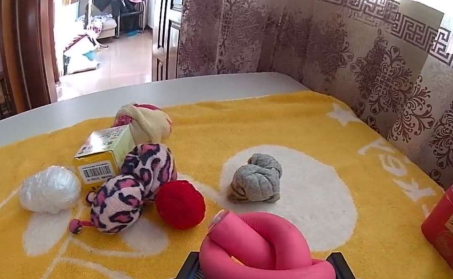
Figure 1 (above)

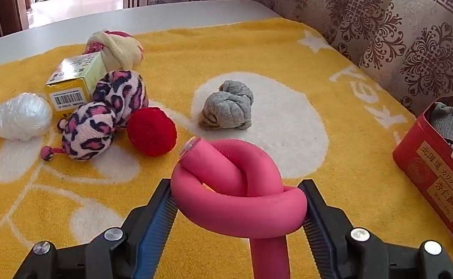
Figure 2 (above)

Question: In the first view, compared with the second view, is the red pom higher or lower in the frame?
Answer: lower

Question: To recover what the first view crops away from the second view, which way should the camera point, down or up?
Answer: down

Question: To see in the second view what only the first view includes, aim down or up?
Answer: up

